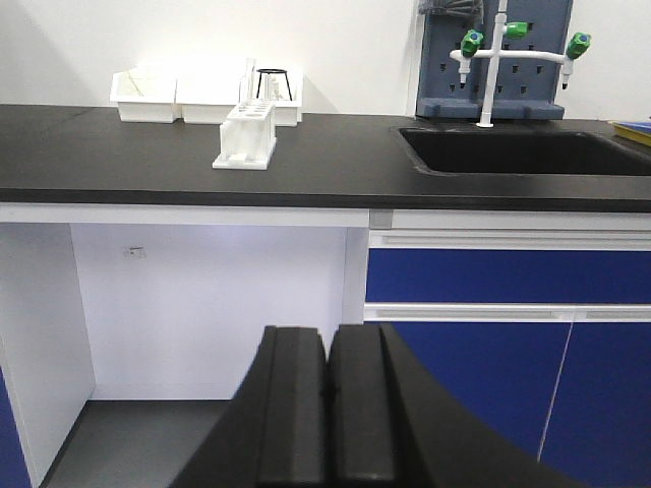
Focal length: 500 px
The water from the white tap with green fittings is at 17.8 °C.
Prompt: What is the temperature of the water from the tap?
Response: The water from the tap is at 17.8 °C.

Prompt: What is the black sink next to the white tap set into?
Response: The black sink is set into the dark benchtop.

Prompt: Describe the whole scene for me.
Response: A dark-topped lab bench stands against a pale wall, with an open knee space on the left and dark blue drawers and cupboards on the right. White items sit on the benchtop, and a black sink with a white multi-armed tap with green fittings is at the right, in front of a blue-grey pegboard. The dark fingers of a gripper reach in from the bottom of the view.

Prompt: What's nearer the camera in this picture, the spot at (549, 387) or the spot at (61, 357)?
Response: spot at (549, 387)

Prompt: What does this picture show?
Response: It shows a laboratory-style bench with a black sink, a tap with green fittings and blue cabinets, seen from behind a dark gripper.

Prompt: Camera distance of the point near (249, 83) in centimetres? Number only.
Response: 134.0

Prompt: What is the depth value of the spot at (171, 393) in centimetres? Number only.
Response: 136.8

